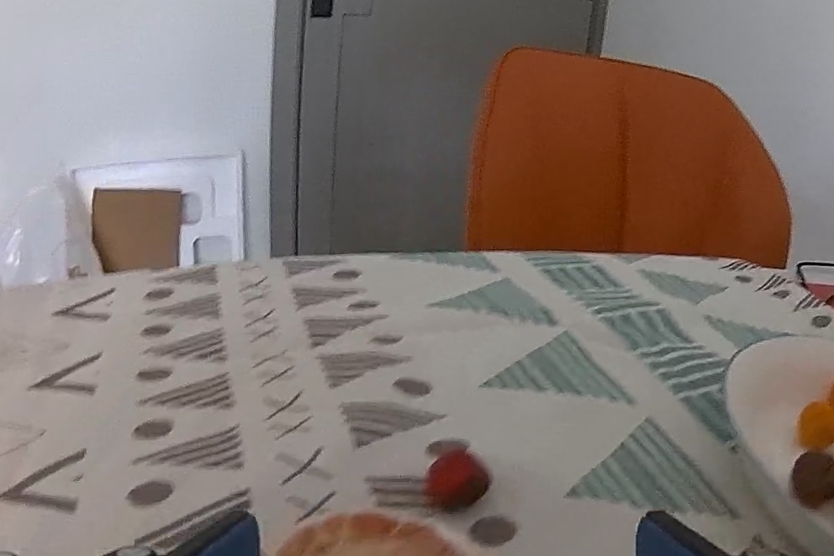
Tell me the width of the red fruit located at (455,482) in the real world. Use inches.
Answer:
0.9 inches
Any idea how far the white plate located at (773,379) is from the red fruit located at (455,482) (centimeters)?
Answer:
18.2 centimeters
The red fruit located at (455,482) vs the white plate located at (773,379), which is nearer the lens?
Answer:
The red fruit
